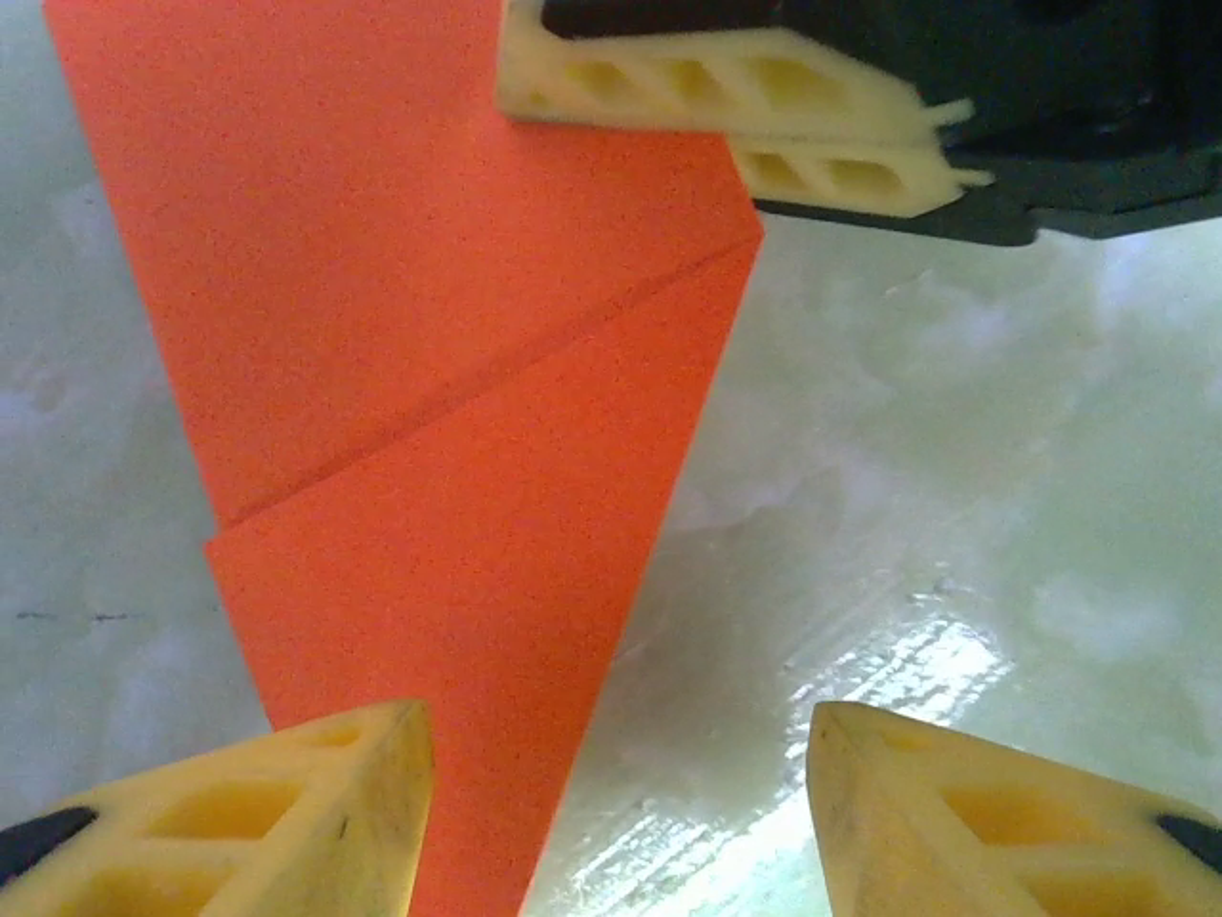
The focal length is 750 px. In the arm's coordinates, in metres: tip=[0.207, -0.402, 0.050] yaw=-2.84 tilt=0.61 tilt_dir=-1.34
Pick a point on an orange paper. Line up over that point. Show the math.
Orange paper: at (421, 383)
Spot straight below the gripper: (610, 655)
Error right in the picture ≈ -0.033 m
Error up in the picture ≈ 0.045 m
Picture right, in the arm's axes = (cos(yaw), sin(yaw)) = (cos(-2.84), sin(-2.84)) = (-0.955, -0.297)
Picture up, in the arm's axes = (-sin(yaw), cos(yaw)) = (0.297, -0.955)
Move = error right * picture right + error up * picture up = -0.033 * (-0.955, -0.297) + 0.045 * (0.297, -0.955) = (0.045, -0.033) m
Target = tip + move = (0.207, -0.402) + (0.045, -0.033) = (0.252, -0.435) m
Length of the move = sqrt(0.045^2 + (-0.033)^2) = 0.056 m
Lined up before the move (within 0.02 m)? 0.056 >= 0.02, so no
